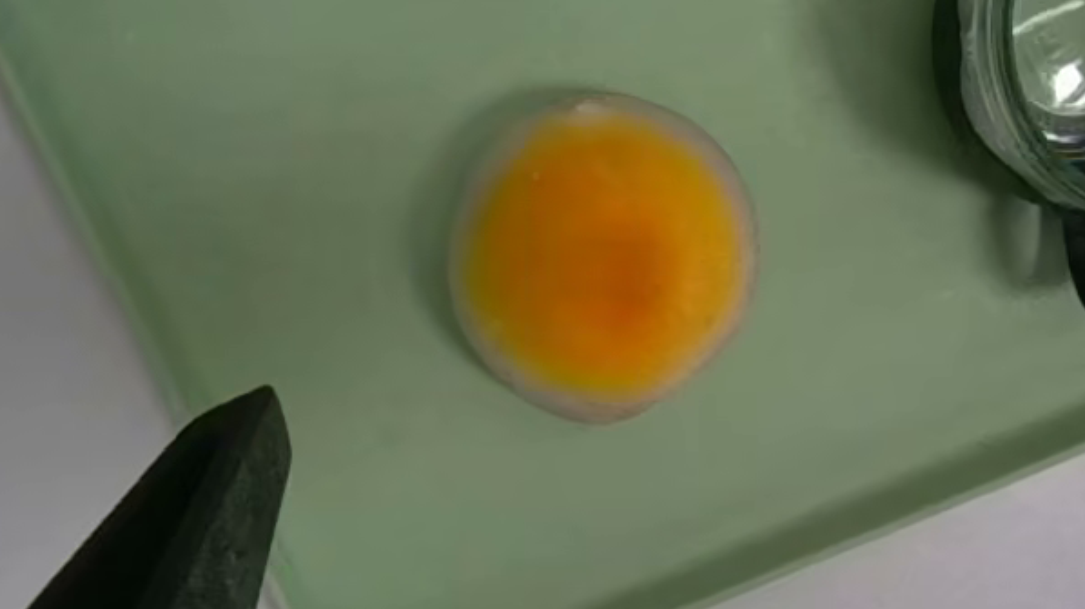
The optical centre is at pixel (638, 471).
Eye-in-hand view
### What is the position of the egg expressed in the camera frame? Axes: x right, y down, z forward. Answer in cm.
[-0.7, -4.5, 23.0]

